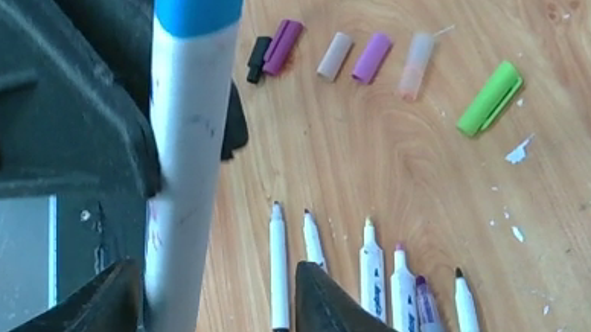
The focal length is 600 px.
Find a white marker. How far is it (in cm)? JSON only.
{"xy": [372, 255], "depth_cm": 31.7}
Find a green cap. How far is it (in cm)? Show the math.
Location: (504, 83)
Opposite edges: (466, 133), (516, 67)
Span in pixels = √((516 − 466)² + (133 − 67)²) = 83 px
Physical span ≈ 4.1 cm
Depth = focal length × physical span / span in pixels = 600 × 4.1 / 83 = 29.6 cm
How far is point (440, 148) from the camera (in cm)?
32.3
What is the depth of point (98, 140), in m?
0.10
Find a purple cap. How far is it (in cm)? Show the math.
Location: (364, 70)
Opposite edges: (358, 81), (384, 35)
Span in pixels = √((384 − 358)² + (81 − 35)²) = 53 px
Physical span ≈ 3.3 cm
Depth = focal length × physical span / span in pixels = 600 × 3.3 / 53 = 37.4 cm
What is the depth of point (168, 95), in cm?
8.8
